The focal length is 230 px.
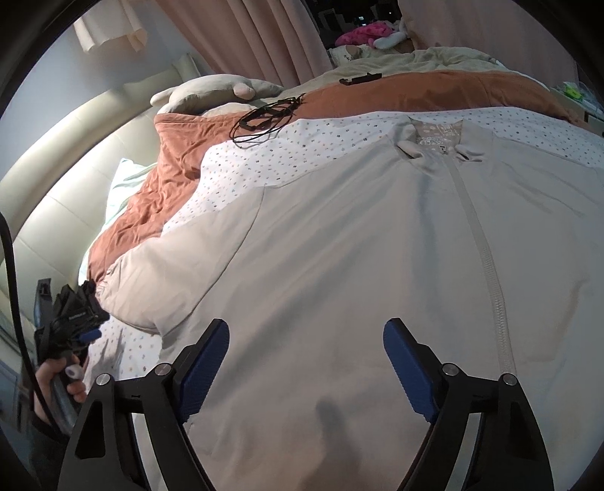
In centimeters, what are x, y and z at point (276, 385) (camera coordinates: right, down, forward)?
(-2.4, 10.3, 17.4)

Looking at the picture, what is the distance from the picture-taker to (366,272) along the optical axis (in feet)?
0.71

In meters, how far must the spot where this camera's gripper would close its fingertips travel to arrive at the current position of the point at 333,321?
0.07

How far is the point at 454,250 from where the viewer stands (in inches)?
7.55

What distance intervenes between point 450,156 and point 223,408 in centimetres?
43.7

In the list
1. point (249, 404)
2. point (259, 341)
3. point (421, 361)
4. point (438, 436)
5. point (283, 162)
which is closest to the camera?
point (438, 436)

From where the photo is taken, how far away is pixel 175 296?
317mm

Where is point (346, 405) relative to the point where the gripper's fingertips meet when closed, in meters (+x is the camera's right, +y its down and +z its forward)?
(0.029, 0.068, 0.015)

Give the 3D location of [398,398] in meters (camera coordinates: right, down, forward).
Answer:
(0.065, 0.096, 0.133)

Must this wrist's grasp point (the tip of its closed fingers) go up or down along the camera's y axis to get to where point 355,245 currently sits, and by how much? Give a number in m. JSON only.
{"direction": "up", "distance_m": 0.053}

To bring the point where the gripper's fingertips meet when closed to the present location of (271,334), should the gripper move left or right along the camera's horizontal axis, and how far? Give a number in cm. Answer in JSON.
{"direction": "left", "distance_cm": 3.2}

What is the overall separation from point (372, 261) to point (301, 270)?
7.5 cm

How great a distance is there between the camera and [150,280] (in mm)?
385

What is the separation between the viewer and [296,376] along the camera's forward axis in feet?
0.57

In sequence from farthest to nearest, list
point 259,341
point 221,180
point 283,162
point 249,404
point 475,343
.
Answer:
point 221,180
point 283,162
point 259,341
point 249,404
point 475,343

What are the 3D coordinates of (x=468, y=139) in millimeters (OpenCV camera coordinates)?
(282, -208, 287)

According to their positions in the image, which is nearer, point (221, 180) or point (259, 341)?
point (259, 341)

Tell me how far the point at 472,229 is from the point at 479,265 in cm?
4.8

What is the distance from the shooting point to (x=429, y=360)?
3.13 inches

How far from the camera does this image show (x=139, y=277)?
41.7 cm

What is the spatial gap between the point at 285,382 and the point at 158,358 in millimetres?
190

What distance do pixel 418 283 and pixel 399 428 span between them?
0.12m

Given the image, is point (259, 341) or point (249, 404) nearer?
point (249, 404)

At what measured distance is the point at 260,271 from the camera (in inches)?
10.75

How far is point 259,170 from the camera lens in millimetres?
498

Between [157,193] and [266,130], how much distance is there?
1.627ft

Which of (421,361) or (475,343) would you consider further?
(475,343)
